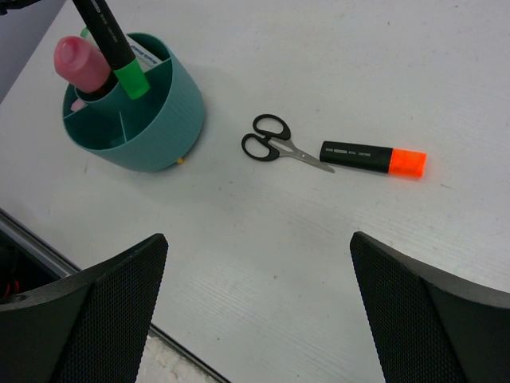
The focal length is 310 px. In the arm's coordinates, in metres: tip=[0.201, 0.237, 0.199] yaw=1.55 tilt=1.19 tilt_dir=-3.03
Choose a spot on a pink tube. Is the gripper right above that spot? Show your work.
Pink tube: at (77, 62)
Spot straight below the gripper: (317, 264)
Gap right in the picture ≈ -0.187 m
Gap up in the picture ≈ 0.173 m
Picture right, in the arm's axes = (cos(yaw), sin(yaw)) = (cos(1.55), sin(1.55)) = (0.021, 1.000)
Picture up, in the arm's axes = (-sin(yaw), cos(yaw)) = (-1.000, 0.021)
Move = gap right × picture right + gap up × picture up = -0.187 × (0.021, 1.000) + 0.173 × (-1.000, 0.021) = (-0.177, -0.183) m
Target = tip + move = (0.201, 0.237) + (-0.177, -0.183) = (0.024, 0.054) m
Distance to move = √((-0.177)² + (-0.183)²) = 0.255 m
Lined up (within 0.02 m)? 0.255 ≥ 0.02, so no
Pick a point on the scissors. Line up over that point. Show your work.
Scissors: at (283, 148)
Spot straight below the gripper: (317, 264)
Gap right in the picture ≈ -0.033 m
Gap up in the picture ≈ 0.135 m
Picture right, in the arm's axes = (cos(yaw), sin(yaw)) = (cos(1.55), sin(1.55)) = (0.021, 1.000)
Picture up, in the arm's axes = (-sin(yaw), cos(yaw)) = (-1.000, 0.021)
Move = gap right × picture right + gap up × picture up = -0.033 × (0.021, 1.000) + 0.135 × (-1.000, 0.021) = (-0.136, -0.030) m
Target = tip + move = (0.201, 0.237) + (-0.136, -0.030) = (0.065, 0.207) m
Distance to move = √((-0.136)² + (-0.030)²) = 0.139 m
Lined up before moving (within 0.02 m)? 0.139 ≥ 0.02, so no
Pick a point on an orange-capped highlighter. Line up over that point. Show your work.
Orange-capped highlighter: at (370, 155)
Spot straight below the gripper: (317, 264)
Gap right in the picture ≈ 0.063 m
Gap up in the picture ≈ 0.107 m
Picture right, in the arm's axes = (cos(yaw), sin(yaw)) = (cos(1.55), sin(1.55)) = (0.021, 1.000)
Picture up, in the arm's axes = (-sin(yaw), cos(yaw)) = (-1.000, 0.021)
Move = gap right × picture right + gap up × picture up = 0.063 × (0.021, 1.000) + 0.107 × (-1.000, 0.021) = (-0.106, 0.065) m
Target = tip + move = (0.201, 0.237) + (-0.106, 0.065) = (0.095, 0.302) m
Distance to move = √((-0.106)² + 0.065²) = 0.124 m
Lined up before moving (within 0.02 m)? 0.124 ≥ 0.02, so no
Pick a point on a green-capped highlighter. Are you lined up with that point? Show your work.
Green-capped highlighter: at (114, 46)
Spot straight below the gripper: (317, 264)
Gap right in the picture ≈ -0.144 m
Gap up in the picture ≈ 0.177 m
Picture right, in the arm's axes = (cos(yaw), sin(yaw)) = (cos(1.55), sin(1.55)) = (0.021, 1.000)
Picture up, in the arm's axes = (-sin(yaw), cos(yaw)) = (-1.000, 0.021)
Move = gap right × picture right + gap up × picture up = -0.144 × (0.021, 1.000) + 0.177 × (-1.000, 0.021) = (-0.180, -0.140) m
Target = tip + move = (0.201, 0.237) + (-0.180, -0.140) = (0.021, 0.097) m
Distance to move = √((-0.180)² + (-0.140)²) = 0.228 m
Lined up (within 0.02 m)? 0.228 ≥ 0.02, so no
